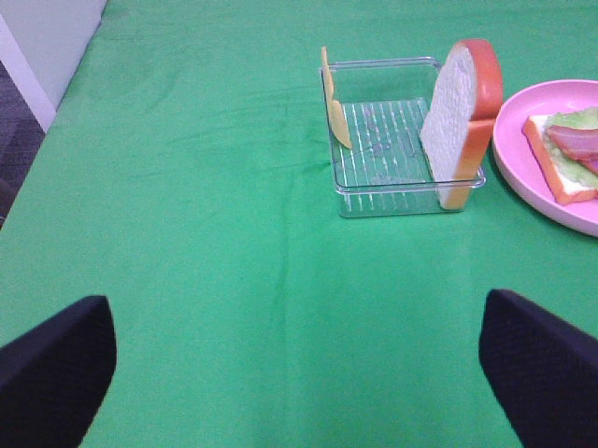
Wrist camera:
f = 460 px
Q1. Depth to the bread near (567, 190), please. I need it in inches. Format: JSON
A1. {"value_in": 16.9}

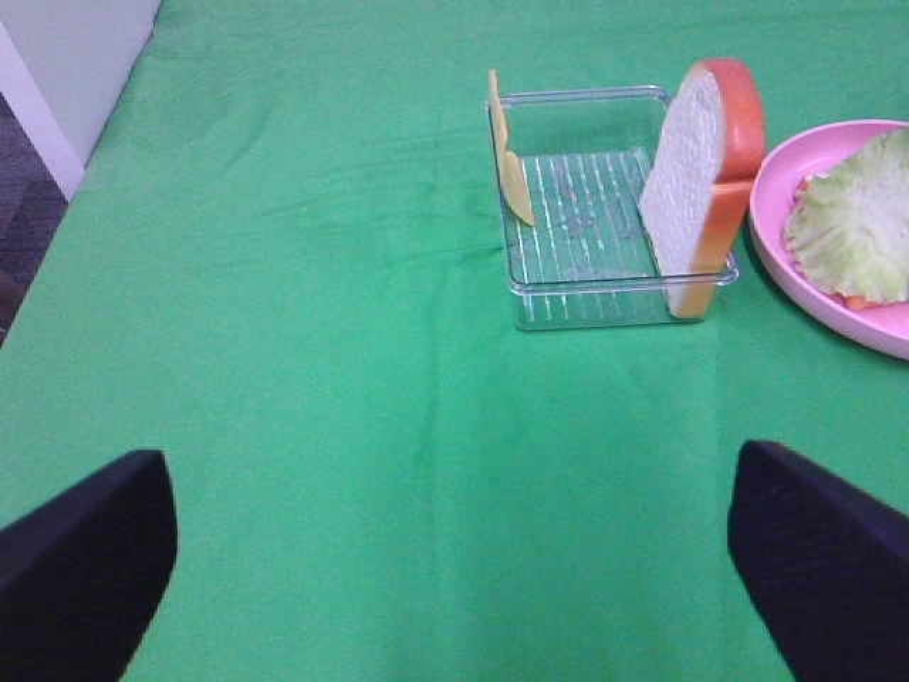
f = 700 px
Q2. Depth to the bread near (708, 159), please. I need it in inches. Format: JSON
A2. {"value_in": 14.7}

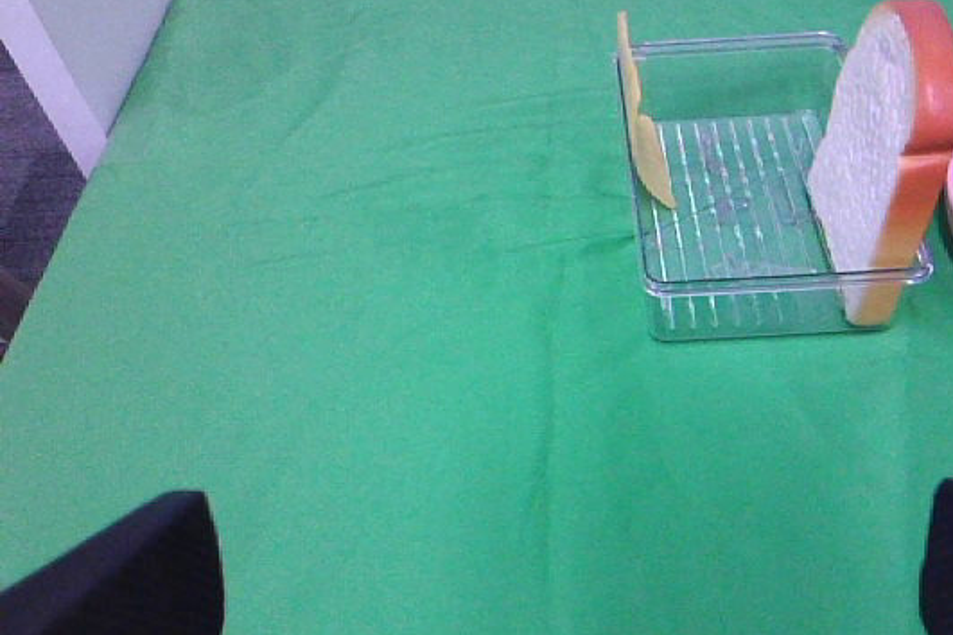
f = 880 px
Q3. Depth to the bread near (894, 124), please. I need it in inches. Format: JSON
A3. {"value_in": 14.7}

